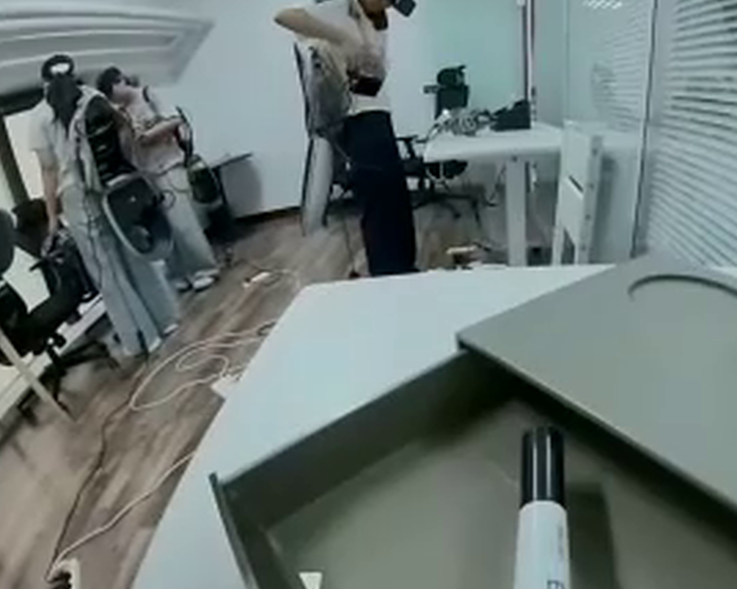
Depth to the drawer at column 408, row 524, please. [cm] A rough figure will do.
About 16 centimetres from the camera.
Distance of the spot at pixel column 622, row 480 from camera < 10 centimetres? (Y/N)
N
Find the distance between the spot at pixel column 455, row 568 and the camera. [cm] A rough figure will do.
Estimated at 14 centimetres.
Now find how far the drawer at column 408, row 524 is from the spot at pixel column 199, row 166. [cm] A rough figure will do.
Roughly 398 centimetres in a straight line.
